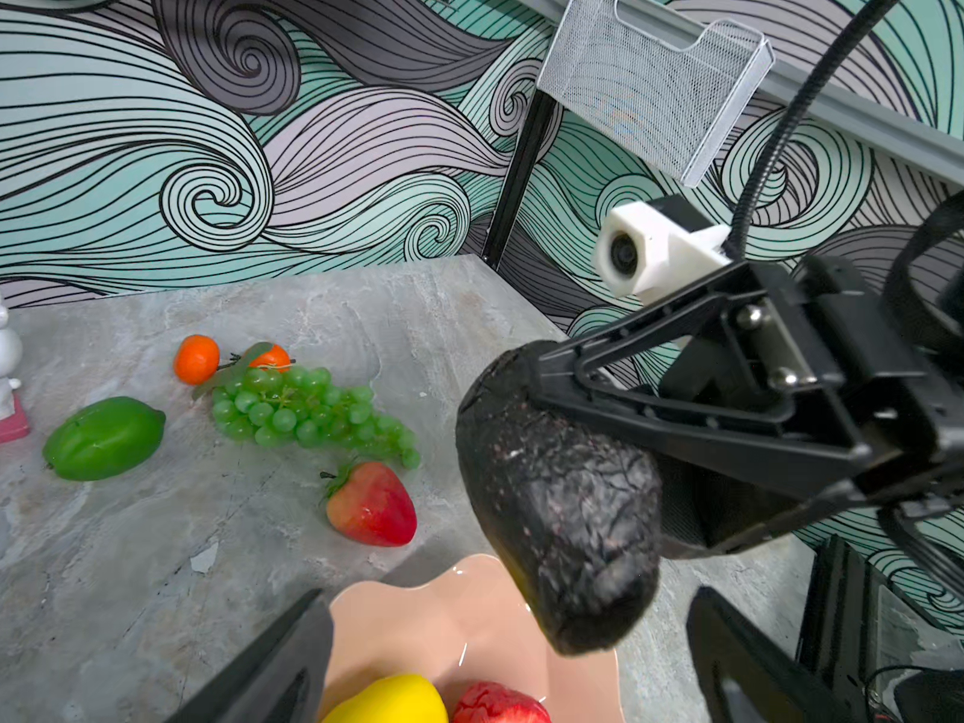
fingers-to-yellow fruit vertical offset, tool frame (mm; use signs: + is down) = 156
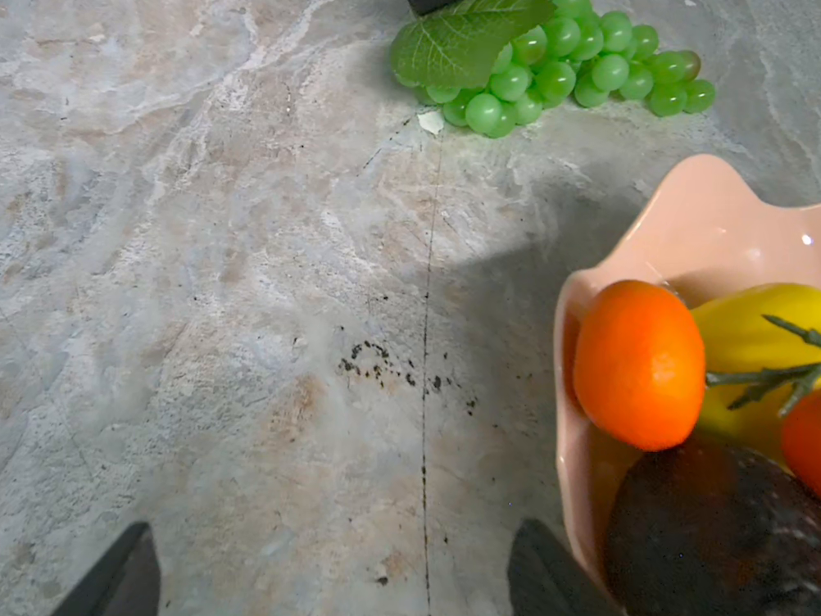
fingers-to-avocado @ (741, 572) vertical offset, tool frame (mm; use signs: + is down) = 25
